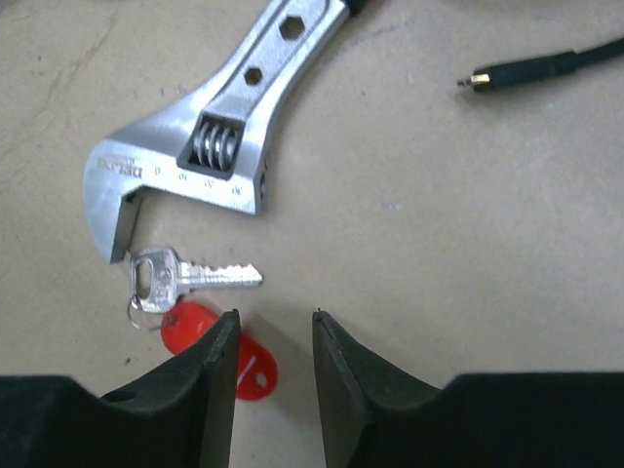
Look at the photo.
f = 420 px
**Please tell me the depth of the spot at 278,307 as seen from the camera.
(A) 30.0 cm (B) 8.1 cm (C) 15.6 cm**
C

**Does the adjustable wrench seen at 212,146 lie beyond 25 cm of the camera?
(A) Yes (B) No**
B

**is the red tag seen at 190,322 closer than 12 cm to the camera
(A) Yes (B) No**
B

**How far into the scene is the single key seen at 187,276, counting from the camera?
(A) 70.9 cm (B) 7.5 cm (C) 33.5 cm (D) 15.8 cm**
D

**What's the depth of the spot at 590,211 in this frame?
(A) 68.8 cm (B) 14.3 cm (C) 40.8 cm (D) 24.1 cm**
B

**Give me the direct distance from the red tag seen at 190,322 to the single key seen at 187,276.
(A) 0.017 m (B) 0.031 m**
A

